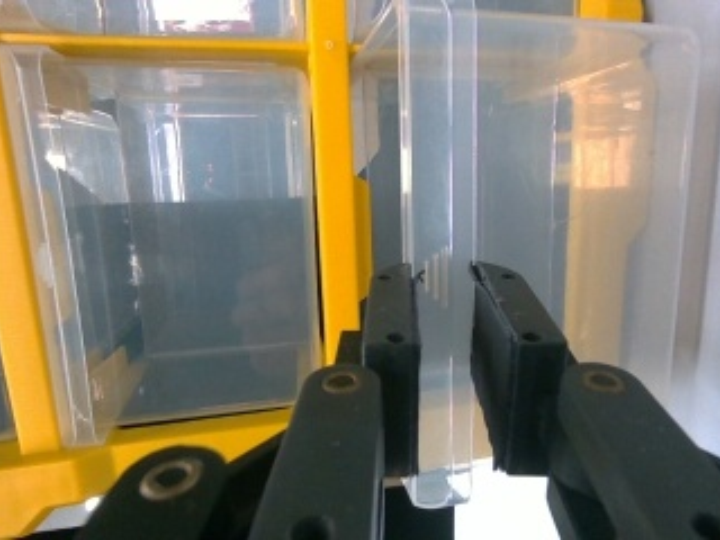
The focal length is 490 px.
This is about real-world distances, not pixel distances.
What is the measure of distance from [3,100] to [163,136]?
45 millimetres

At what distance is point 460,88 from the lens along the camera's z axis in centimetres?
8.9

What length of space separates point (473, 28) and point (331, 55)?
7.3 cm

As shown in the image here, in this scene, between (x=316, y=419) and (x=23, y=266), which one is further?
(x=23, y=266)

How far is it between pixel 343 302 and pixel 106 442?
85mm

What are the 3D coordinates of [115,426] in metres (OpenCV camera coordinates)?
(-0.079, 0.051, 0.165)

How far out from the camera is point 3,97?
139 mm

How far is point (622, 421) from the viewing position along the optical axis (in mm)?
59

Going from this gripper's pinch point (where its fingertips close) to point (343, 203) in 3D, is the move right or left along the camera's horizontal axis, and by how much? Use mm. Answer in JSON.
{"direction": "left", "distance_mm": 25}

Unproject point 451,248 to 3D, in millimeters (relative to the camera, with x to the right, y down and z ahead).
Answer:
(18, -4, 95)

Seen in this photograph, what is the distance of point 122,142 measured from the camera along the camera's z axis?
172 mm

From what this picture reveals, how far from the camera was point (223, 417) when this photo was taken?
170 mm

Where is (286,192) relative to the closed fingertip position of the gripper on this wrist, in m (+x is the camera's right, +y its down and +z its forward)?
(-0.046, -0.036, 0.071)

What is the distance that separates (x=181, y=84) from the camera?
0.550ft

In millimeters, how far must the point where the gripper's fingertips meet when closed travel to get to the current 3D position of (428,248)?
22

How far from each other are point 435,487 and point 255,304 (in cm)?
10.6

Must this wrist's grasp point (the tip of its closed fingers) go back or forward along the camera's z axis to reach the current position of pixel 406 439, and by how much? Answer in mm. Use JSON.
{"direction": "back", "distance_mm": 37}

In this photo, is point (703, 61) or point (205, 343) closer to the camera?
point (703, 61)

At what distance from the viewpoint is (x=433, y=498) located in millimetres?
101

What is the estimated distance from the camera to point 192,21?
0.148 meters

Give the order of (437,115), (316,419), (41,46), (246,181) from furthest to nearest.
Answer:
(246,181)
(41,46)
(437,115)
(316,419)

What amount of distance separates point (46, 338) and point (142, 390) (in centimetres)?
4.0

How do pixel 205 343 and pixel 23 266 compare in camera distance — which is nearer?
pixel 23 266

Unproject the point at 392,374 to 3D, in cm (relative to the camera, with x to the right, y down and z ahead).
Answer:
(0.5, 1.6, 7.3)

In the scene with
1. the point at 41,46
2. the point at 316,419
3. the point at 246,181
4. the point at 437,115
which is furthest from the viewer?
the point at 246,181

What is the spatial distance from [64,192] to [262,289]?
0.069 m

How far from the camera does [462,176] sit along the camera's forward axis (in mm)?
92
